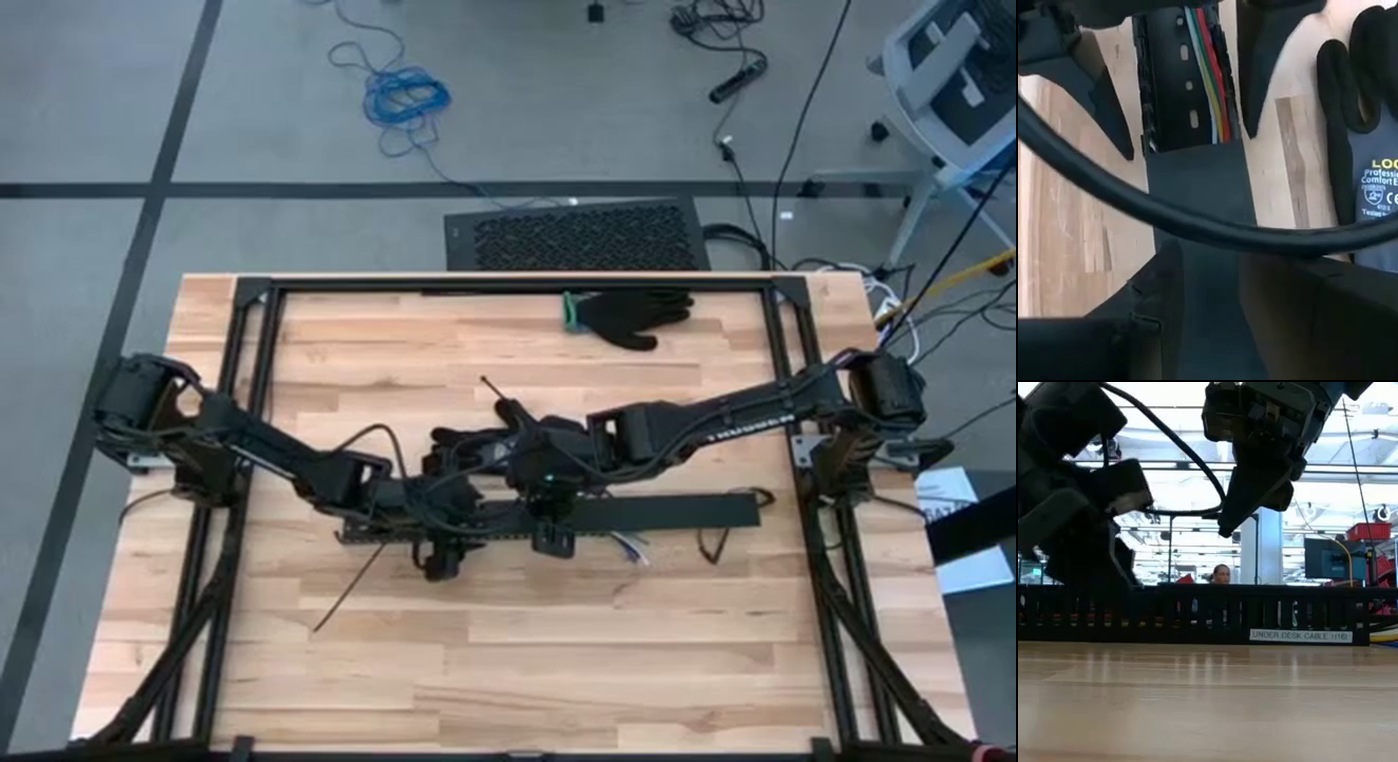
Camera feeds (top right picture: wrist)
<question>How far must the end effector move forward until its tips are level with the dark work glove at pixel (x=1397, y=158)? (Unit: mm) Tell me briefly.</question>
<answer>Roughly 95 mm ahead of the tips.</answer>
<question>How far laterally do the gripper fingers have to travel to be aligned with the dark work glove at pixel (x=1397, y=158)? (Unit: mm) Tell me briefly.</question>
<answer>117 mm right.</answer>
